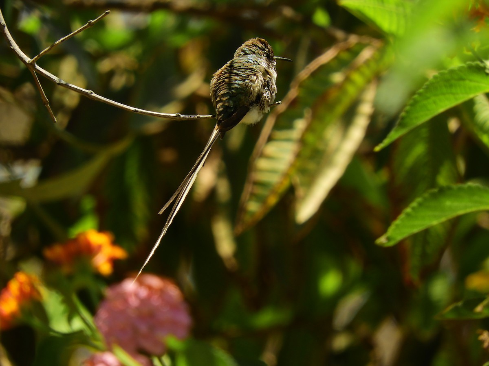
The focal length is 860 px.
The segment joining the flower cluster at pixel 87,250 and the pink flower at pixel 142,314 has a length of 5 cm.
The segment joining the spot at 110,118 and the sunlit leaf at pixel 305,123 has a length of 22 cm.
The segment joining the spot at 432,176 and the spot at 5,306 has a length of 23 cm.
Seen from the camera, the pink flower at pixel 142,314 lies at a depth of 48 cm.
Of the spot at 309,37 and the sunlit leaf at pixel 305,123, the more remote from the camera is the spot at 309,37.
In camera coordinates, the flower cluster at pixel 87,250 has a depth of 48 cm.
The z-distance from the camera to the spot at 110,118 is 62 cm.
